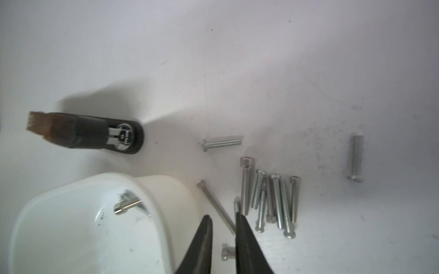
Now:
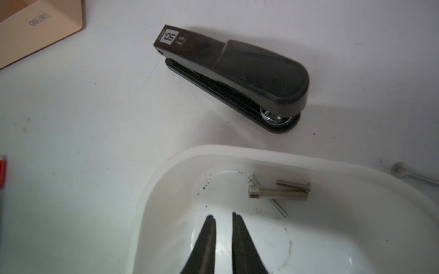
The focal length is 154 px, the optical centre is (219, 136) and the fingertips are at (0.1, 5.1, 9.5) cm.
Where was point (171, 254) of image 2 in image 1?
out of view
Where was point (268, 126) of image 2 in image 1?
[123, 152]
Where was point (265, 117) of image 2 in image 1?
[117, 147]
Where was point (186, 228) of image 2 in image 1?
[96, 255]
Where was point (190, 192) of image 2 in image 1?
[89, 228]
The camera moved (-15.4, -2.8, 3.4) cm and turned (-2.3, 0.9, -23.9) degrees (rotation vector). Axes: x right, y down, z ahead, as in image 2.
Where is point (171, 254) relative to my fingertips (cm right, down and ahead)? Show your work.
Match in image 1: out of view, so can't triangulate
Estimated depth ≈ 12.8 cm
Right of the camera ≈ -4.0 cm
Down from the camera ≈ 9.1 cm
From the fingertips = (right, down, depth) − fingertips = (-4.0, 9.1, 12.8) − (0.1, 5.1, 9.5) = (-4.1, 4.0, 3.3) cm
Would the fingertips close on that exact spot? no
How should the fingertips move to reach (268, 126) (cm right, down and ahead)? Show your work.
Match in image 1: (123, 152)
Lens distortion: small
With the camera's turn undone = (123, 152) rotated by (2.3, -0.9, 23.9) degrees = (123, 105)
Parallax in x = 123 − 268 = -145 px
Pixels from centre = 123 − 219 = -96 px
Depth = (focal length × move right − pixels from centre × move ahead) / parallax = (154 × (-15.4) − (-96) × 3.4) / (-145) = (-2371.6 − (-326.4)) / (-145) = -2045.2 / (-145) = 14.1 cm
Right of the camera = (x − centre x) × depth / focal length = (268 − 219) × 14.1 / 154 = 4.5 cm
Down from the camera = (y − centre y) × depth / focal length = (126 − 136) × 14.1 / 154 = -0.9 cm
From the fingertips = (right, down, depth) − fingertips = (4.5, -0.9, 14.1) − (0.1, 5.1, 9.5) = (4.4, -6.0, 4.6) cm
Would the fingertips close on that exact spot? no
